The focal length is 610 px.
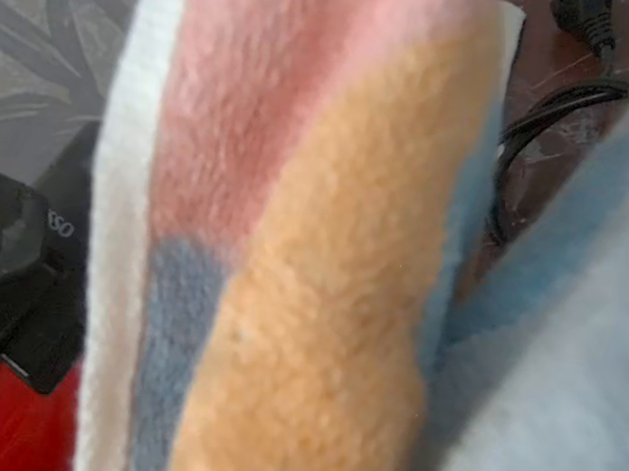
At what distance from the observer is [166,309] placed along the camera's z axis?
6.9 cm

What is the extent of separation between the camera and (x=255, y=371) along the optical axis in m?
0.06

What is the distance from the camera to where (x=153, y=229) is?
0.228 feet

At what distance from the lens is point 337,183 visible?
0.06 metres

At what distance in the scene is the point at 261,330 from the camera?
0.198ft

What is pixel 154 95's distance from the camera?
0.07m

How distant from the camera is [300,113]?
6.8 centimetres

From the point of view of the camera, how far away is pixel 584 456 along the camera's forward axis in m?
0.06

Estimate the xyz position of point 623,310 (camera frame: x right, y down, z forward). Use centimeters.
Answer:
(2.9, 0.7, 6.1)

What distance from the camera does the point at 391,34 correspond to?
6.6cm
